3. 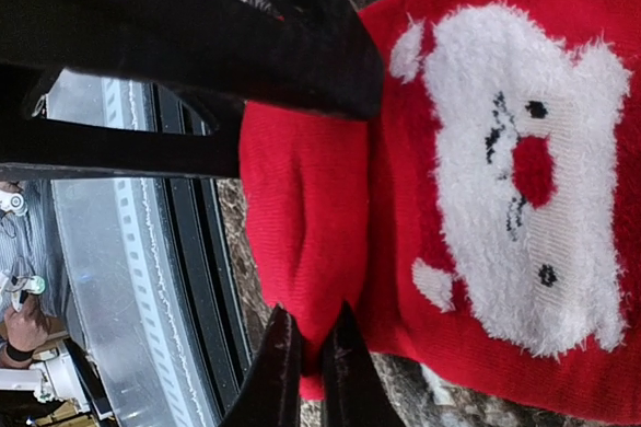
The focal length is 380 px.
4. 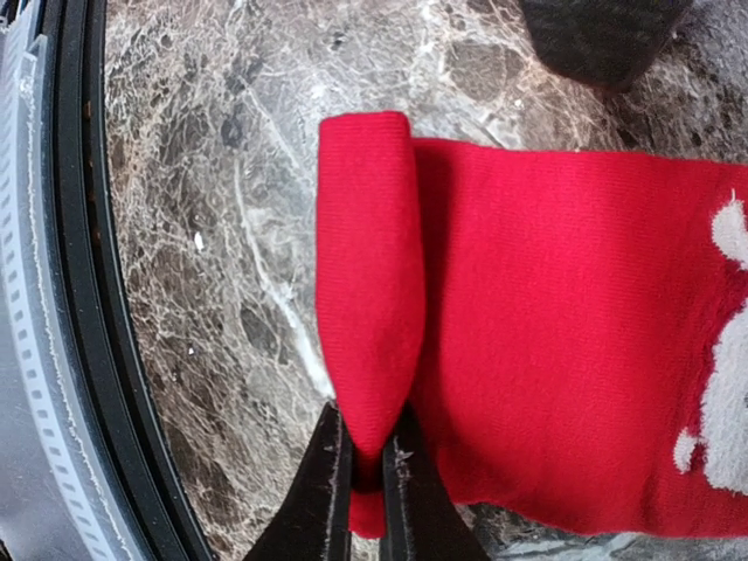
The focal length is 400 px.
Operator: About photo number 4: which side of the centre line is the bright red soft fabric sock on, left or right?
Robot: right
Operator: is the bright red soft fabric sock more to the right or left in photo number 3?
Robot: right
